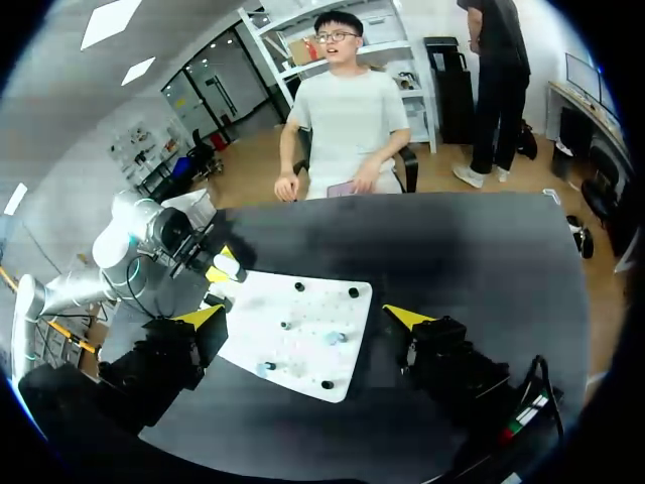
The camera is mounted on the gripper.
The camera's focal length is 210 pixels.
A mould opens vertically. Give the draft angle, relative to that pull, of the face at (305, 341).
89°
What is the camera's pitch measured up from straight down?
43°
